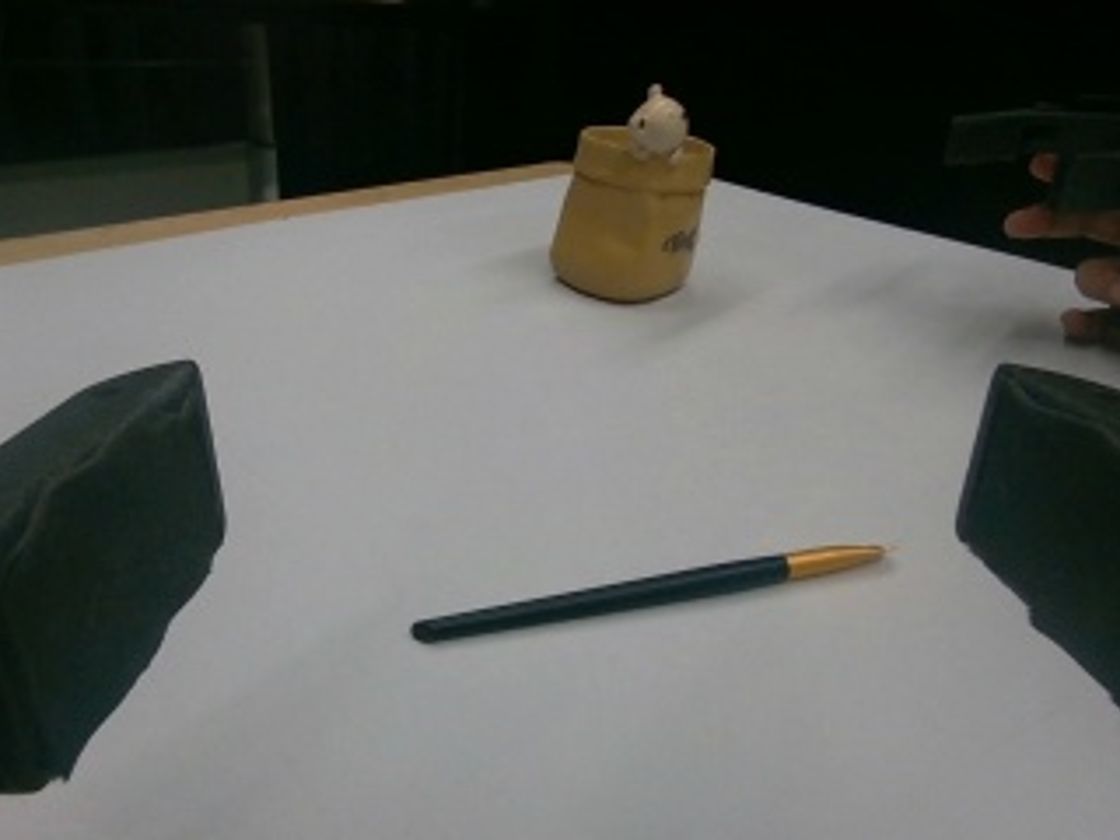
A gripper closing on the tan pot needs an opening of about 7.5 cm.
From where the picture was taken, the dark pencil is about 21.7 cm away.
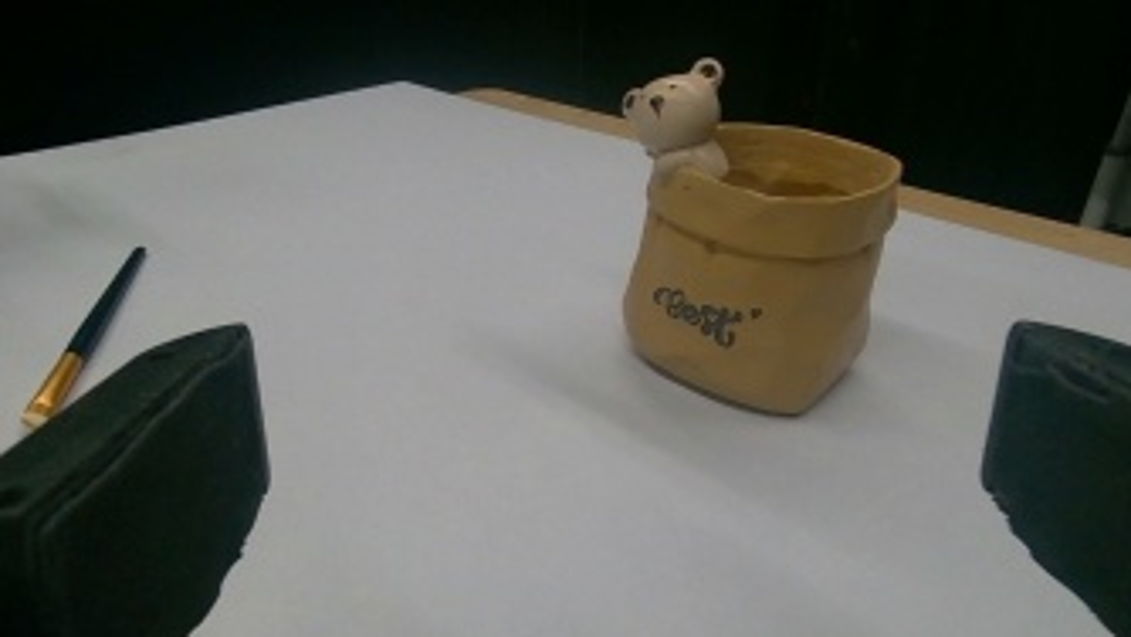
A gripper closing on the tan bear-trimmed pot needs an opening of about 7.4 cm.
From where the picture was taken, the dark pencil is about 25.3 cm away.
